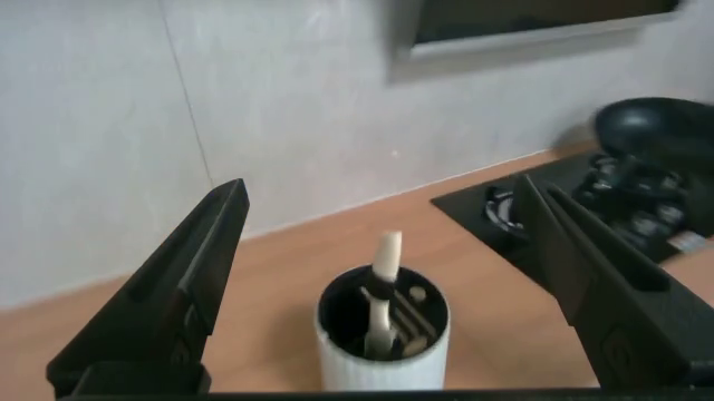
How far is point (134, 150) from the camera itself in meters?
0.690

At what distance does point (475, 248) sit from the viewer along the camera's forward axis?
31.79 inches

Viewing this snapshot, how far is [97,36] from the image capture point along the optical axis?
0.589 meters

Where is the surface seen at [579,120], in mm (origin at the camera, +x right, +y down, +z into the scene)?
(784, -299, 1255)

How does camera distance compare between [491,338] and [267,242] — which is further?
[267,242]

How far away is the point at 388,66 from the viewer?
0.858 metres

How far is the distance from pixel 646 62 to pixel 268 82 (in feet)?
4.363

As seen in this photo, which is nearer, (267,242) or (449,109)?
(267,242)

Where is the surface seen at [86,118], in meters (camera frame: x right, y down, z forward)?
(-0.473, -0.155, 0.631)

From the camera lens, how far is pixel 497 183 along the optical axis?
1060 millimetres

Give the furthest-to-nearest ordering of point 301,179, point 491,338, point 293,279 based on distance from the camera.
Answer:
1. point 301,179
2. point 293,279
3. point 491,338

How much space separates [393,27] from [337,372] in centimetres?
73.2

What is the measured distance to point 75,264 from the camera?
73.4 cm

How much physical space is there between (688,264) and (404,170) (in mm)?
656

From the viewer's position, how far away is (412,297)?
0.419m

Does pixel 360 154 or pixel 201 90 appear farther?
pixel 360 154

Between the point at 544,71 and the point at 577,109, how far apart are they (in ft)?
0.847

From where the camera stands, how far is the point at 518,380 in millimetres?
531

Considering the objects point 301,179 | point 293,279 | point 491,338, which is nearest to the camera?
point 491,338

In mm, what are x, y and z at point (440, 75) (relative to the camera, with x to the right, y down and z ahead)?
(219, -339, 933)

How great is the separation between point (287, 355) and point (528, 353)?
382 millimetres

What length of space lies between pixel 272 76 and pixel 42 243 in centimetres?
55.1

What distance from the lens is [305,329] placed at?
615mm
